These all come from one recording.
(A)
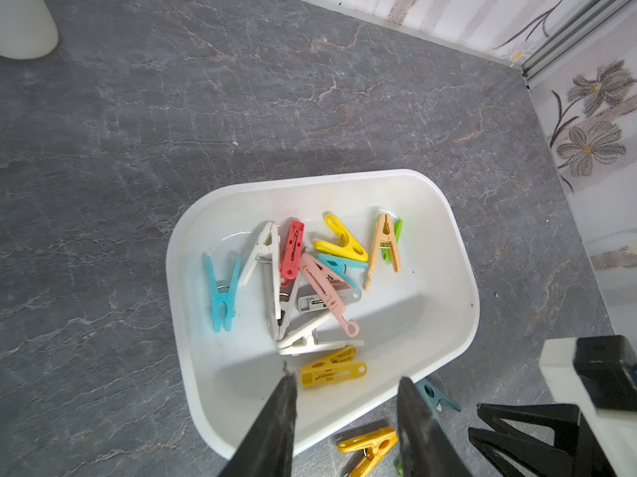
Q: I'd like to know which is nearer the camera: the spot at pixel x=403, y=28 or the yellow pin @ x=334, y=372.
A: The yellow pin @ x=334, y=372
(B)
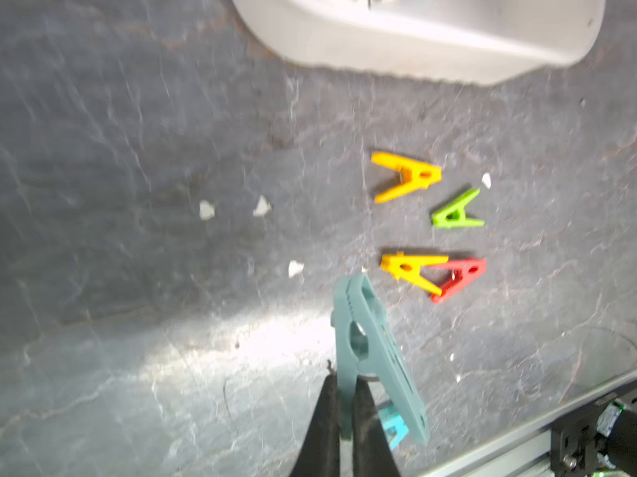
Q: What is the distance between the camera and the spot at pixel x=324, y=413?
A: ~7.4 centimeters
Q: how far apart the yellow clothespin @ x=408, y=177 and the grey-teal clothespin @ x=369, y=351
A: ~13.7 centimeters
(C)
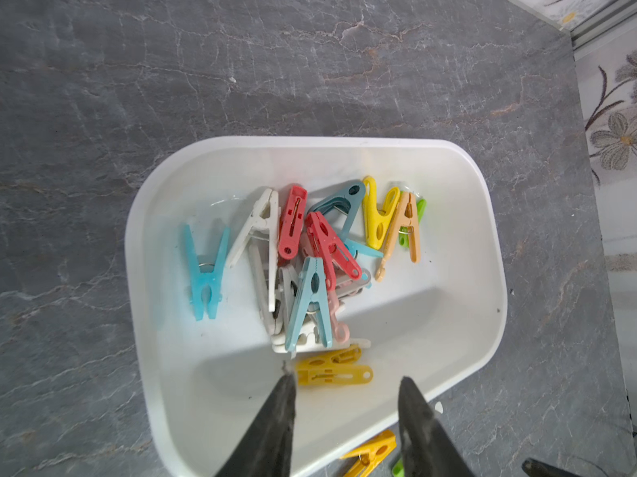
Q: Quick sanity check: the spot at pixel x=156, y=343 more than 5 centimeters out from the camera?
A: Yes
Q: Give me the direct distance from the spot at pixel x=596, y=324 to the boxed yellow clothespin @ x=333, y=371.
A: ~47.5 centimeters
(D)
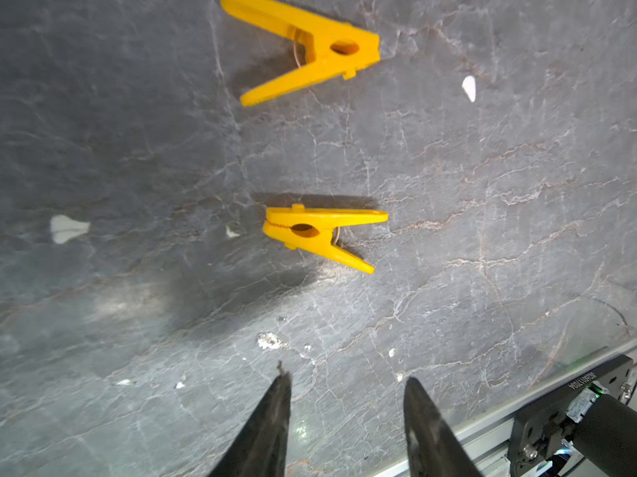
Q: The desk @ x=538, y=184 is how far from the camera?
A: ~16.9 centimeters
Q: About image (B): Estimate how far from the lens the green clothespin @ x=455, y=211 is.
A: ~20.4 centimeters
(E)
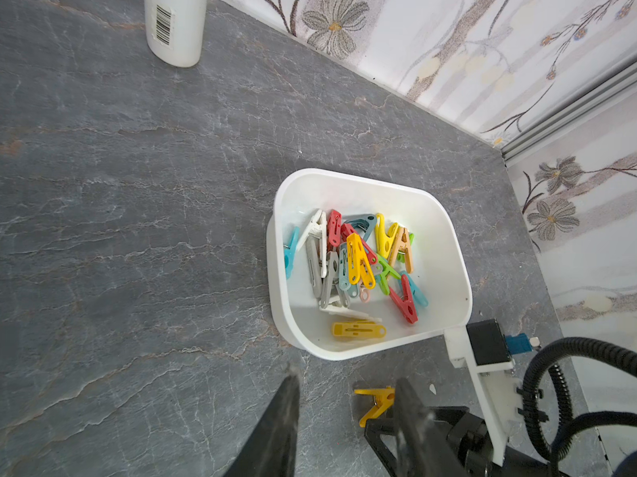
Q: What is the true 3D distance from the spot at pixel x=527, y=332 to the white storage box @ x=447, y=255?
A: ~28.0 centimeters
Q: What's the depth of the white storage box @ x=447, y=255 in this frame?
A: ~33.7 centimeters
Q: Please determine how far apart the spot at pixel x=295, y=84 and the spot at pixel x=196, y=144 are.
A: ~17.6 centimeters
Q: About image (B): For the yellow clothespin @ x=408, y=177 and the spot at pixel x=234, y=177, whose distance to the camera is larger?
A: The yellow clothespin @ x=408, y=177
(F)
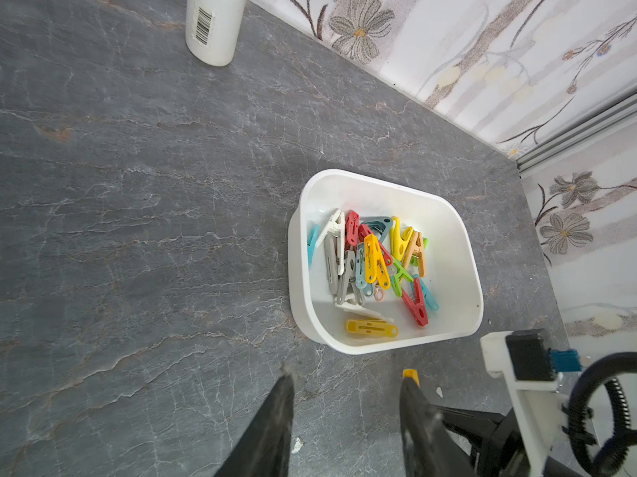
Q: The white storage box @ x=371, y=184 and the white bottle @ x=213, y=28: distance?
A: ~21.6 centimeters
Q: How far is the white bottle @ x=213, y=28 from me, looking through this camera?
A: ~27.9 centimeters
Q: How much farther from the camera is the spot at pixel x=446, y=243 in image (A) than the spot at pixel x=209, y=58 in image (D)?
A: 15.7 centimeters
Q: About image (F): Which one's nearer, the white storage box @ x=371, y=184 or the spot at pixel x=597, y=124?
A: The white storage box @ x=371, y=184
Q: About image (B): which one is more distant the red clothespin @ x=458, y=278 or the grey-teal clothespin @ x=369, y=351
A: The red clothespin
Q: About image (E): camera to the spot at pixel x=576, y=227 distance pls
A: ~58.2 centimeters
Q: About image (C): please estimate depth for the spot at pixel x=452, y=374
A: ~18.1 centimeters
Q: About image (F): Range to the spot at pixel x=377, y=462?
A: ~26.5 centimeters
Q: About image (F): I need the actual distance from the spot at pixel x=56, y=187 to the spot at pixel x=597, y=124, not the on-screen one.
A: ~93.2 centimeters
